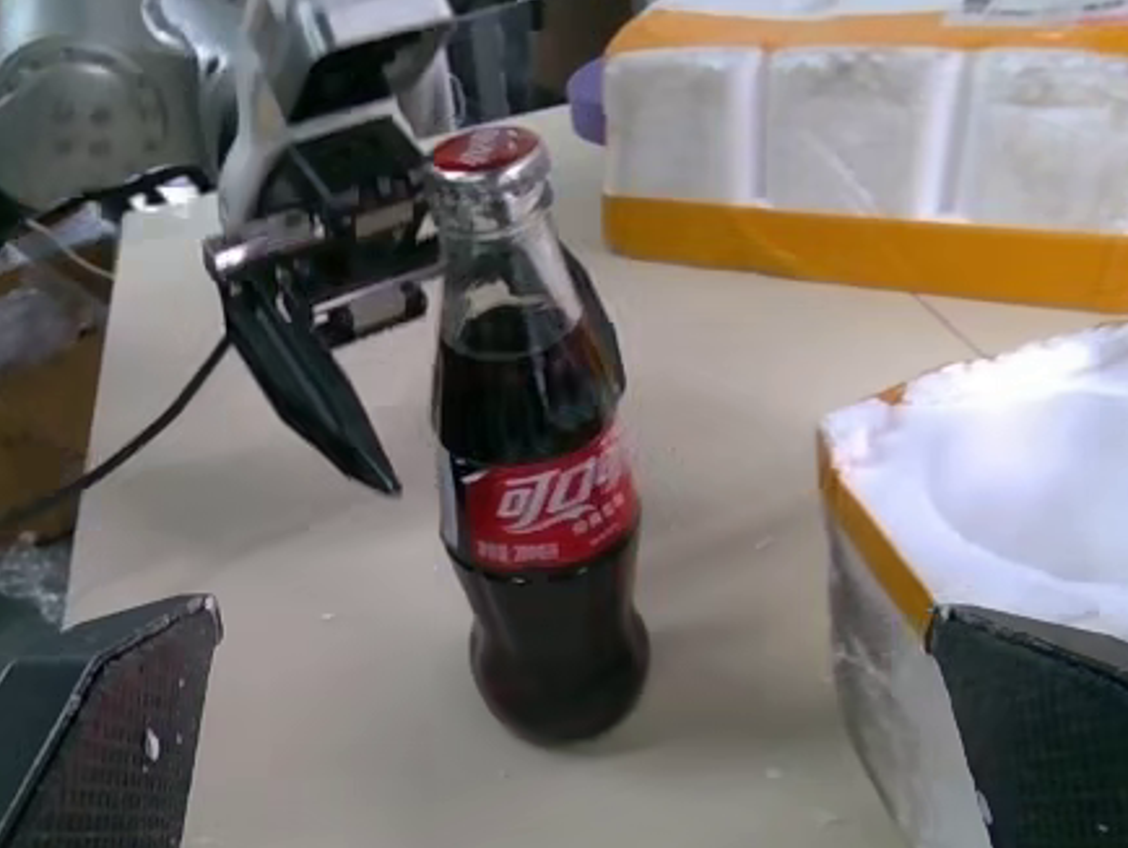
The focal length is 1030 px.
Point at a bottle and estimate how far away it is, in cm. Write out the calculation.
Location: (541, 513)
Opposite edges: (511, 124), (556, 739)
Apparent size = sqrt((556 - 511)**2 + (739 - 124)**2) = 617 px
Real size ~ 16.7 cm
Depth = focal length * real size / apparent size = 1030 * 16.7 / 617 = 27.9 cm
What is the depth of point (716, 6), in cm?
49.3
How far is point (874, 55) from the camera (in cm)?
41.9
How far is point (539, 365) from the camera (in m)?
0.241
